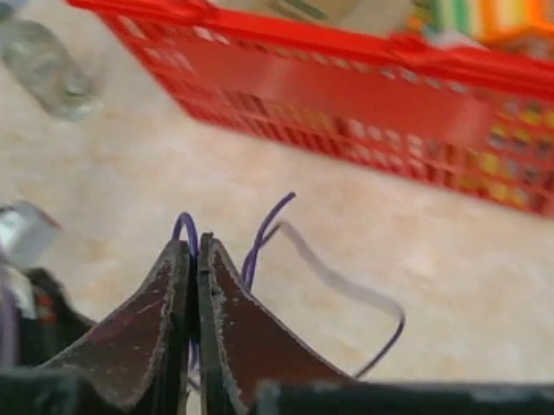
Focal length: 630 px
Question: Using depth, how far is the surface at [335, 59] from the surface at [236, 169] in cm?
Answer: About 24 centimetres.

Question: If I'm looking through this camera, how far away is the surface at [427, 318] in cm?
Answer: About 55 centimetres.

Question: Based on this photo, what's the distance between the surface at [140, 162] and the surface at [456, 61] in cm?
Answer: About 40 centimetres.

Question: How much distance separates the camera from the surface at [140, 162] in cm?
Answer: About 68 centimetres.

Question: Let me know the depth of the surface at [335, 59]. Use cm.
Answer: About 43 centimetres.

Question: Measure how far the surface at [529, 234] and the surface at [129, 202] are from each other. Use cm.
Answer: About 39 centimetres.

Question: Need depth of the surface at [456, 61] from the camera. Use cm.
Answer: About 36 centimetres.

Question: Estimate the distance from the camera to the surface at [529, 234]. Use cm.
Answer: About 56 centimetres.

